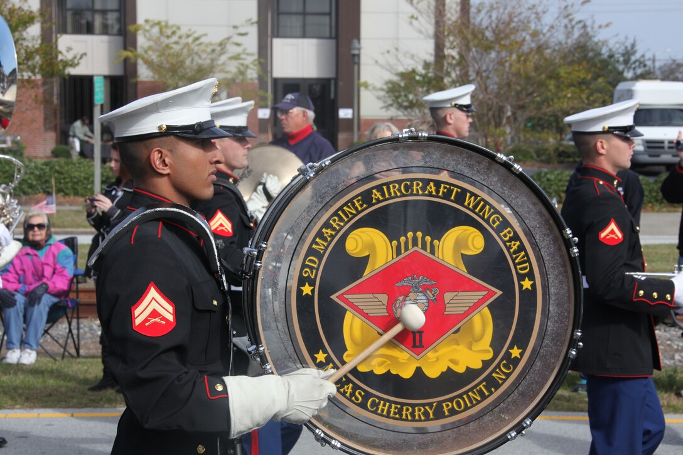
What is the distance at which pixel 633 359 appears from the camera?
385 centimetres

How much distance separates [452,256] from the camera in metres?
2.60

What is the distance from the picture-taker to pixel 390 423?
2568mm

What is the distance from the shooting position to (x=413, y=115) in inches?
926

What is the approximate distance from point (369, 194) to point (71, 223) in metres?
14.4

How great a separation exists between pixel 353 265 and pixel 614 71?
3637 cm

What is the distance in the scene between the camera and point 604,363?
12.6ft

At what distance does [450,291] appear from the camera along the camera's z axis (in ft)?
8.52

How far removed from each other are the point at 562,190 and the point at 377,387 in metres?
17.6

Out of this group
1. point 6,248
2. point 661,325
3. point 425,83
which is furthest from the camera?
point 425,83

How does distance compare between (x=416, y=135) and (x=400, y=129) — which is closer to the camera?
(x=416, y=135)

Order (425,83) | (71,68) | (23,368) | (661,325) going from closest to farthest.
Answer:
1. (23,368)
2. (661,325)
3. (425,83)
4. (71,68)

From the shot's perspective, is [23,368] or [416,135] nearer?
[416,135]

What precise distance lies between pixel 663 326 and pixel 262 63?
22.5 m

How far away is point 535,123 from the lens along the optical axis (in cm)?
2366

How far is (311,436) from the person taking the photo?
5652 millimetres

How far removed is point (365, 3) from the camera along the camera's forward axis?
98.4 feet

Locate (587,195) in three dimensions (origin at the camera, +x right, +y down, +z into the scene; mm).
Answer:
(1066, -139, 3900)

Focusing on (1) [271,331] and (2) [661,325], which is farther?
(2) [661,325]

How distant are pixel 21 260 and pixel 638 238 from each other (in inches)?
222

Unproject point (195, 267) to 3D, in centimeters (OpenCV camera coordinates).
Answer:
(-39, 11, 243)

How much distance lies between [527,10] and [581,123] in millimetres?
16501

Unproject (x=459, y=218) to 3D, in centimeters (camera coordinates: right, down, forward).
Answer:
(34, -3, 259)
